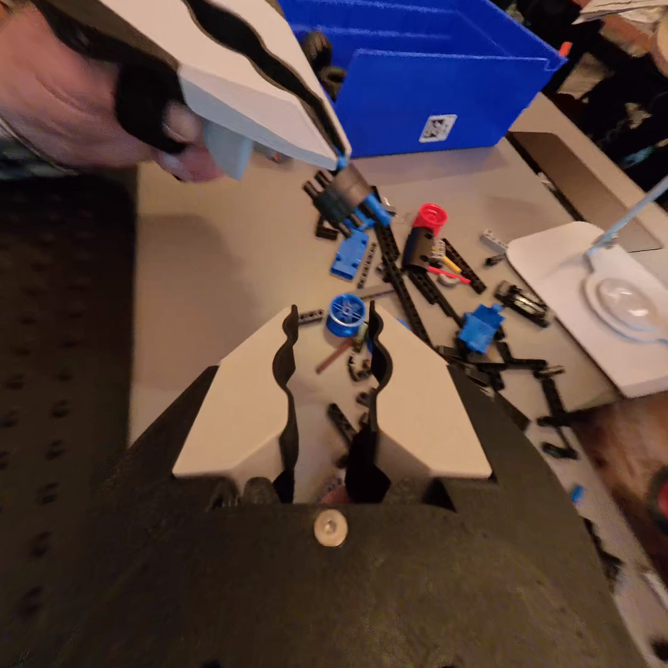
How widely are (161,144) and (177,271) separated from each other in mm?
114

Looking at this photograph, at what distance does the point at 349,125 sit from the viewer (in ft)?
0.994

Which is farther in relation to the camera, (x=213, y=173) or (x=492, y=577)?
(x=213, y=173)

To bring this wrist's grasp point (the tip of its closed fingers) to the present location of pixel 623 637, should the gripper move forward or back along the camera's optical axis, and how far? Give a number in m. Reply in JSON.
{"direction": "back", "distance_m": 0.111}

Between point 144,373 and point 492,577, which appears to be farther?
point 144,373

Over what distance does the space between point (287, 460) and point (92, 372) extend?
167 mm

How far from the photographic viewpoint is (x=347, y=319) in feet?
0.737

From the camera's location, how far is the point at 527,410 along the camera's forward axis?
0.228 meters

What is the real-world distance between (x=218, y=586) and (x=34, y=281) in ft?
0.813

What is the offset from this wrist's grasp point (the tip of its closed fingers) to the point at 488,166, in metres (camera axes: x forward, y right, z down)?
(0.236, 0.213, -0.218)

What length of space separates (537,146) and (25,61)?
57.9cm

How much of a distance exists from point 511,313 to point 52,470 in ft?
1.173

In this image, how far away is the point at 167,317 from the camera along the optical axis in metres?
0.215

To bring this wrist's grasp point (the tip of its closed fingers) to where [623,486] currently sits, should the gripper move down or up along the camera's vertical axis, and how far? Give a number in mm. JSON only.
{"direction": "down", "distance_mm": 122}

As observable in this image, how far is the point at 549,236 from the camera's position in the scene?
1.091 ft

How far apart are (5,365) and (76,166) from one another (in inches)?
5.86

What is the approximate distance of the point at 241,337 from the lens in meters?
0.218

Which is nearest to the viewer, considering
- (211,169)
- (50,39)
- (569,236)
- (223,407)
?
(223,407)

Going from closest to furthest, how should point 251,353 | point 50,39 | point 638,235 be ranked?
point 251,353 → point 50,39 → point 638,235

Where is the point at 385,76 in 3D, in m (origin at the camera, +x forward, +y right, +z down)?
(0.268, 0.049, -0.246)

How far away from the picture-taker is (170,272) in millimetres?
233

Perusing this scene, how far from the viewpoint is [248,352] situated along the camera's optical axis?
0.098m

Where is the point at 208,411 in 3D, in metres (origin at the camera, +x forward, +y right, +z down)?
(0.076, -0.034, 0.021)

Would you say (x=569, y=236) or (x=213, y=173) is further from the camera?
(x=569, y=236)

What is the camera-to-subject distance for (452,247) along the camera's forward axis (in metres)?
0.292

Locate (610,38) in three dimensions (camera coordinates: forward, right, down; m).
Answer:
(1.356, 1.339, -1.432)

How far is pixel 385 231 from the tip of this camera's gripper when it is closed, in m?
0.169
